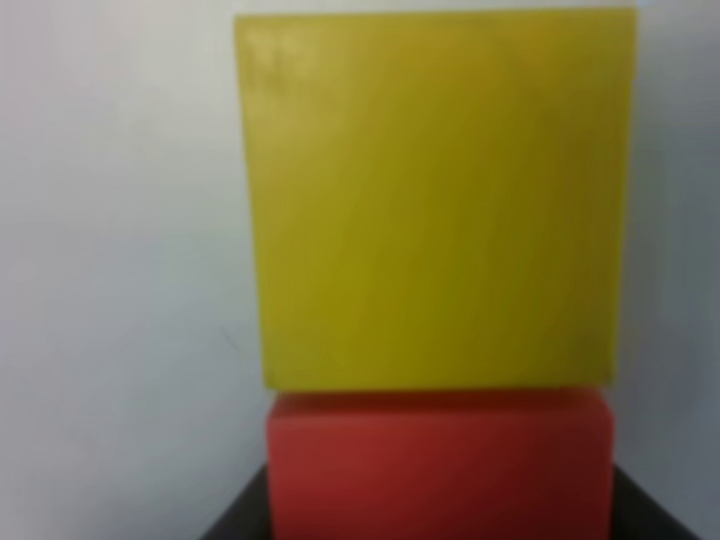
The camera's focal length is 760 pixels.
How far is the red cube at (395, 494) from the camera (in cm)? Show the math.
Actual size: about 4.3 cm
Edge pixels: (270, 494), (609, 494)
Size in the image = 609 - 270 = 339 px
Depth = focal length * actual size / size in the image = 760 * 4.3 / 339 = 9.6 cm
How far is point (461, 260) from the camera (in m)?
0.09
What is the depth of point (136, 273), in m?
0.12
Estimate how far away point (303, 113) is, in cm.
8.4
